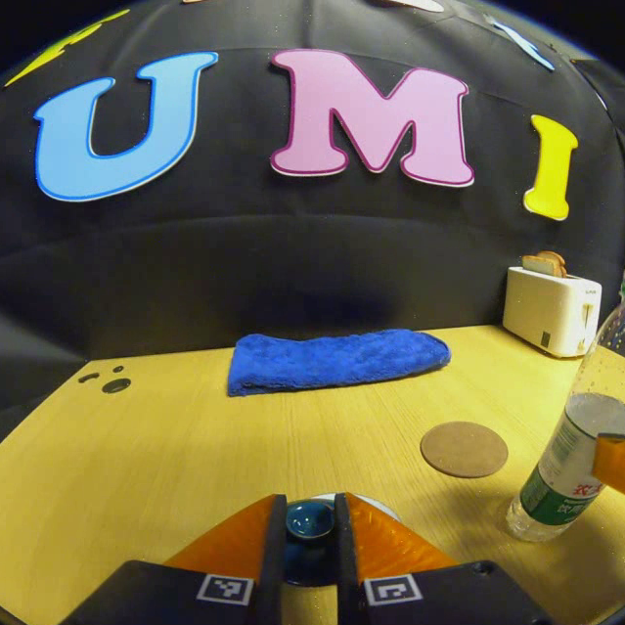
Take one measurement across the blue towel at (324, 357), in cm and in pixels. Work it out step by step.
Real size ~ 35.0 cm
Opposite edges: (229, 366), (448, 347)
Size in pixels = sqrt((448 - 229)**2 + (366 - 347)**2) = 220 px
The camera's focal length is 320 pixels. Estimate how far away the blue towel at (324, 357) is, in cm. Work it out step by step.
Depth = focal length * real size / size in pixels = 320 * 35.0 / 220 = 50.9 cm
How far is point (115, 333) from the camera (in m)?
0.535
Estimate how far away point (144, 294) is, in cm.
49.8
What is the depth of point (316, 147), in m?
0.393
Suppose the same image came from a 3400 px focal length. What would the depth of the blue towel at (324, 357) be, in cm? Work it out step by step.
Depth = focal length * real size / size in pixels = 3400 * 35.0 / 220 = 540.9 cm
